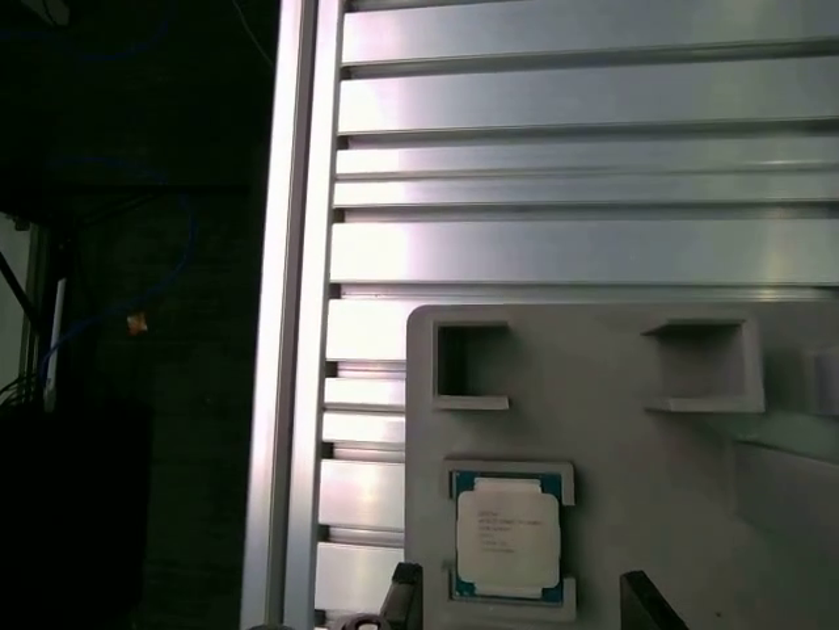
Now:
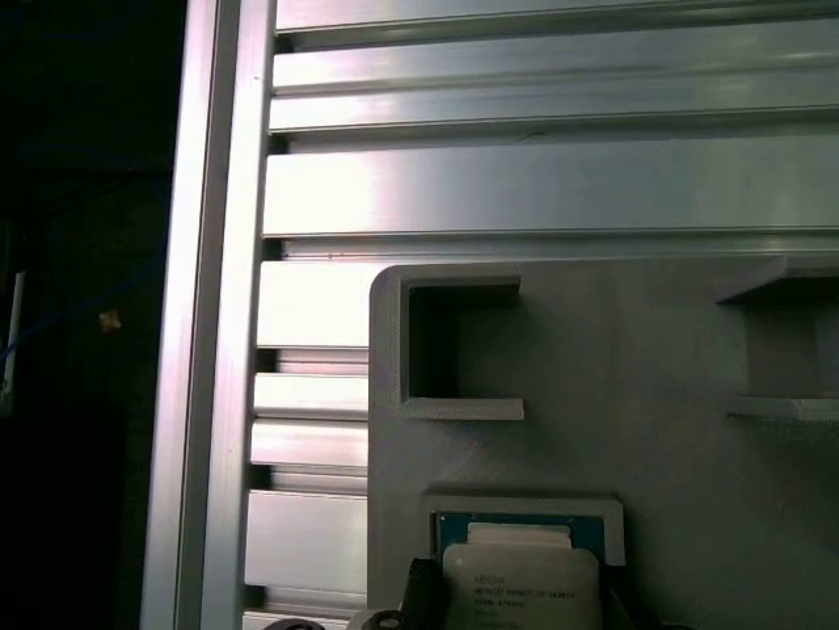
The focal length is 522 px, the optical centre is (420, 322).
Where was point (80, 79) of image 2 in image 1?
[111, 97]
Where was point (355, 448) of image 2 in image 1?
[395, 429]
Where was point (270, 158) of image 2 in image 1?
[334, 225]
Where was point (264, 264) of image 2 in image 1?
[330, 302]
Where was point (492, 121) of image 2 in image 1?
[491, 202]
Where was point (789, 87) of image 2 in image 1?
[699, 180]
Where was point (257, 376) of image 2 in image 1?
[326, 380]
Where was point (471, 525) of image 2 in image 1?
[476, 479]
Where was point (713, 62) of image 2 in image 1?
[647, 162]
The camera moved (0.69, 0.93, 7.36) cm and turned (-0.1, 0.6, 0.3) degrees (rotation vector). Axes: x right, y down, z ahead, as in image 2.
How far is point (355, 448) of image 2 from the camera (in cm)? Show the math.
Same point in image 1: (395, 429)
Lens distortion: small
Corrected for the turn = (395, 429) rotated by (0.1, -0.6, -0.3) degrees = (390, 428)
Parallax in x = 390 − 355 = 35 px
Pixels from centre = 390 − 420 = -30 px
Depth = (focal length × move right − pixels from centre × move ahead) / parallax = (522 × 0.69 − (-30) × 7.36) / 35 = (360.18 − (-220.8)) / 35 = 580.98 / 35 = 16.6 cm
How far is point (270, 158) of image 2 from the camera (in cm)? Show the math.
Same point in image 1: (334, 225)
Lens distortion: small
Corrected for the turn = (334, 225) rotated by (0.1, -0.6, -0.3) degrees = (328, 224)
Parallax in y = 224 − 158 = 66 px
Pixels from centre = 224 − 322 = -98 px
Depth = (focal length × move down − pixels from centre × move ahead) / parallax = (522 × 0.93 − (-98) × 7.36) / 66 = (485.46 − (-721.28)) / 66 = 1206.74 / 66 = 18.3 cm
